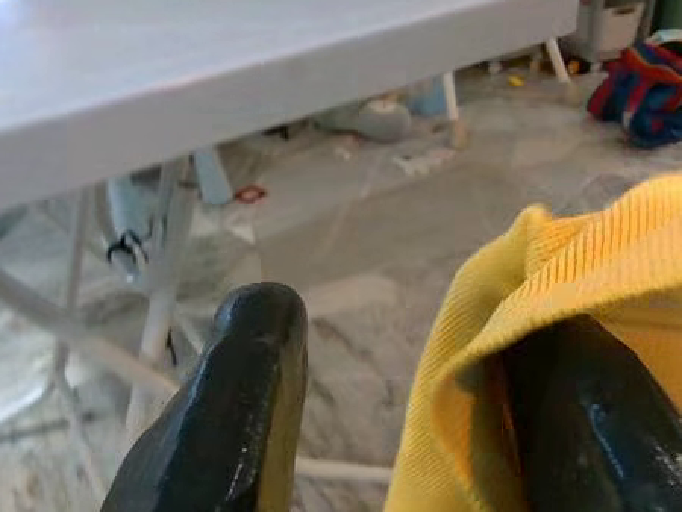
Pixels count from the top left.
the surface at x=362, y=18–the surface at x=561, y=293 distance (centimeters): 39.6
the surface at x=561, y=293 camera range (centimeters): 7.1
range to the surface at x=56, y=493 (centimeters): 97.1
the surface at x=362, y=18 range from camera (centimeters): 43.0
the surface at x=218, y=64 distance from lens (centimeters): 37.2
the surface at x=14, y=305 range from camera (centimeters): 57.5
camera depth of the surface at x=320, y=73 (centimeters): 40.5
